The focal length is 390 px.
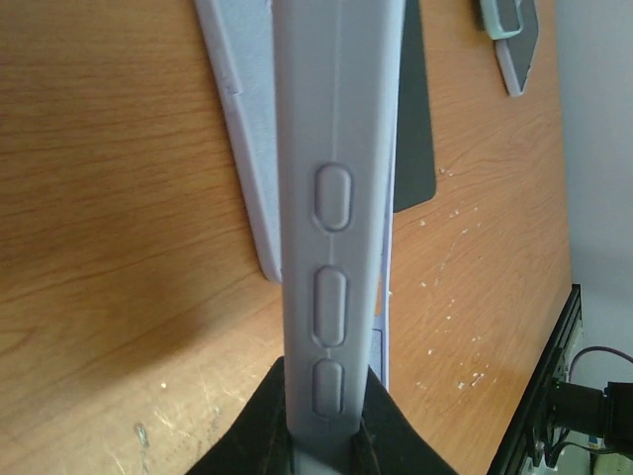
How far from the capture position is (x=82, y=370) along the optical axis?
0.126 meters

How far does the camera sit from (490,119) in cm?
40.3

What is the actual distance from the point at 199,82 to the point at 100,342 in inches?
4.14

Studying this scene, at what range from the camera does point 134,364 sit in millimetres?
138

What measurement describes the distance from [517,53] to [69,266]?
490 millimetres

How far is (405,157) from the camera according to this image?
0.854 ft

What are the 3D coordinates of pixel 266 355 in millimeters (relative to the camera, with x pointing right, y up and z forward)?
(-22, -55, 183)

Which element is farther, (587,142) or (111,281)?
(587,142)

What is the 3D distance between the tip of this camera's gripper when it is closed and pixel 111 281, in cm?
8.2

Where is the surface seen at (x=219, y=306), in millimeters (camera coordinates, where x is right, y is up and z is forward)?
(-40, -29, 164)

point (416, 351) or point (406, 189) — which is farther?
point (416, 351)

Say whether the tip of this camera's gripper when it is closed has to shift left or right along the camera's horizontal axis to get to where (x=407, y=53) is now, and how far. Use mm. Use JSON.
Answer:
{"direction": "right", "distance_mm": 63}

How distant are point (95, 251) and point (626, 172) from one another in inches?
32.72

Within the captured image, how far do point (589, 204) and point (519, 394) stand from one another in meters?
0.434

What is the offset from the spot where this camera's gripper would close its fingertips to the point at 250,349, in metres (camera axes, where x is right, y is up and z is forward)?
(-0.030, -0.016, 0.081)

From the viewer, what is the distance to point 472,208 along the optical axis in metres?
0.368

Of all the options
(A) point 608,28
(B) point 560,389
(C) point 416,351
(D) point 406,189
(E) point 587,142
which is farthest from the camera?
(E) point 587,142

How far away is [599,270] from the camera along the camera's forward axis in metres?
0.743

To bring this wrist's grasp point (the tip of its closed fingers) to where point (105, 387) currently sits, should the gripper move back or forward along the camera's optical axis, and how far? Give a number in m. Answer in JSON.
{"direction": "forward", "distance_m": 0.036}

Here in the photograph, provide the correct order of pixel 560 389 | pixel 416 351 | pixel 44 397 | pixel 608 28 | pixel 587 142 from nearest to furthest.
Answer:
1. pixel 44 397
2. pixel 416 351
3. pixel 560 389
4. pixel 608 28
5. pixel 587 142

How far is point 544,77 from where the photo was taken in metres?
0.570

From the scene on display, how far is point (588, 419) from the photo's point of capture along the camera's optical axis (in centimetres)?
50.3

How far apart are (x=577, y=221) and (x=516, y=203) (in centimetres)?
37.2

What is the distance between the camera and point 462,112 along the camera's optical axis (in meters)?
0.349

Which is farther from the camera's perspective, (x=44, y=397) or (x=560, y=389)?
(x=560, y=389)

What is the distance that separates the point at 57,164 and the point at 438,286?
0.274 m

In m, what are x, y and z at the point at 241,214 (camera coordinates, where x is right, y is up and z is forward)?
(-0.032, 0.011, 0.172)
